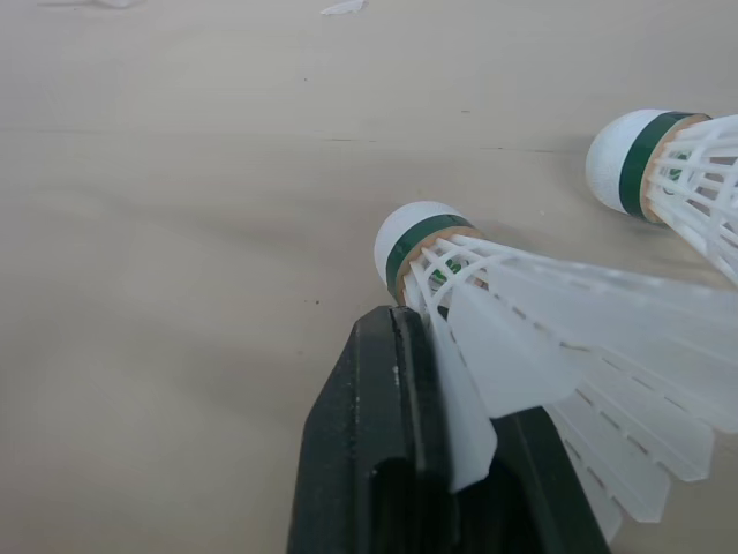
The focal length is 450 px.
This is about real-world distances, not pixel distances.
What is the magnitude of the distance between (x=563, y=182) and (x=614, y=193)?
0.062ft

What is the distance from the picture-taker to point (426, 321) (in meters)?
0.08

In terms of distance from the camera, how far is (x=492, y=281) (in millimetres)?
93

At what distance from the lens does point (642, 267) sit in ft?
0.37

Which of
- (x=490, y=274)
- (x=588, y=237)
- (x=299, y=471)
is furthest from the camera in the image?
(x=588, y=237)

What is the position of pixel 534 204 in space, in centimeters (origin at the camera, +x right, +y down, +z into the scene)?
(4.8, -2.1, 13.0)

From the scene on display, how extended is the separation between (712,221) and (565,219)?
0.03 meters

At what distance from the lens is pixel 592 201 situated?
128 millimetres

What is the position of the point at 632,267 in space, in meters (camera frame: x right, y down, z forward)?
(0.067, -0.003, 0.114)

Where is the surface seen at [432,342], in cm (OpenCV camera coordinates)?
(1.0, 1.1, 7.5)

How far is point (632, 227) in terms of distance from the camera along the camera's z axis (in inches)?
4.79

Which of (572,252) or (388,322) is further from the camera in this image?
(572,252)

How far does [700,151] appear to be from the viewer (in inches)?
4.03

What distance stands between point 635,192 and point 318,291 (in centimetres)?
8.5

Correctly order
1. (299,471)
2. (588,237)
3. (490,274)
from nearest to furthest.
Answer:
(299,471), (490,274), (588,237)

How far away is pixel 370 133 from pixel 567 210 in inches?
3.12

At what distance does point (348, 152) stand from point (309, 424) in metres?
0.12

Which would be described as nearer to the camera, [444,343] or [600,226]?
[444,343]

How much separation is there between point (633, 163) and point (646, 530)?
0.08m

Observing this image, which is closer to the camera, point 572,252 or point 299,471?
point 299,471

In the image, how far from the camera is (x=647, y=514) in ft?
0.26

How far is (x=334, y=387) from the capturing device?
6.7 cm

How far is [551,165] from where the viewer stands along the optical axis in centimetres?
13.9
